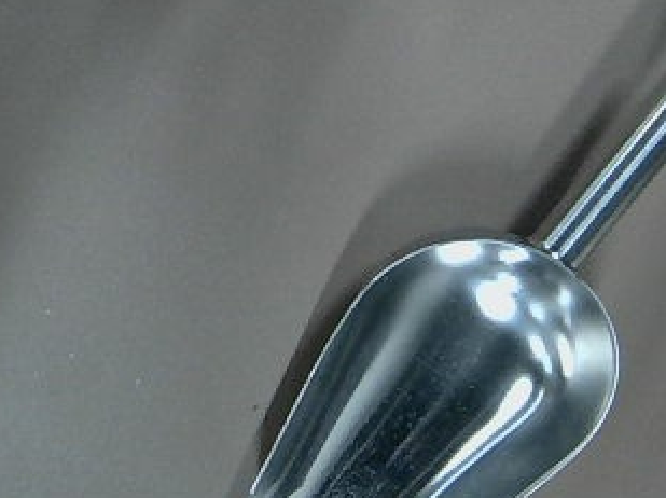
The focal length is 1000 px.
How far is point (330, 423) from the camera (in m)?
0.365
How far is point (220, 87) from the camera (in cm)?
37.4
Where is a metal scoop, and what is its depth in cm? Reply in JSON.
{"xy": [462, 378], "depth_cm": 36.2}
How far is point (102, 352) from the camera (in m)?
0.375
